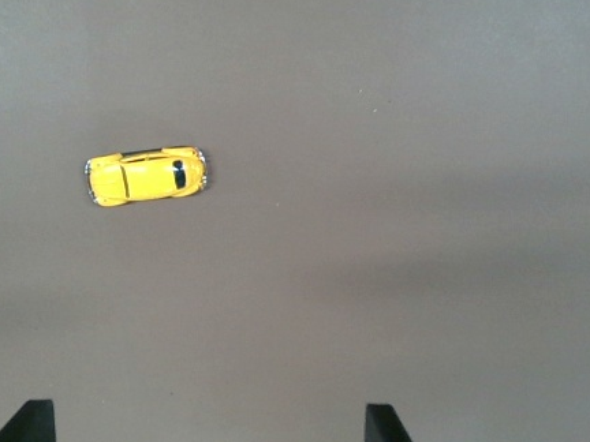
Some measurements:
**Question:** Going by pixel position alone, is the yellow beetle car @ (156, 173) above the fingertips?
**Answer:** Yes.

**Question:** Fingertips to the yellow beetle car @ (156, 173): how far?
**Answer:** 336 mm, roughly.

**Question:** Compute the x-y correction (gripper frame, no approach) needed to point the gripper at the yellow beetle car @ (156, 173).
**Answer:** Go 69 mm left and 67 mm up.

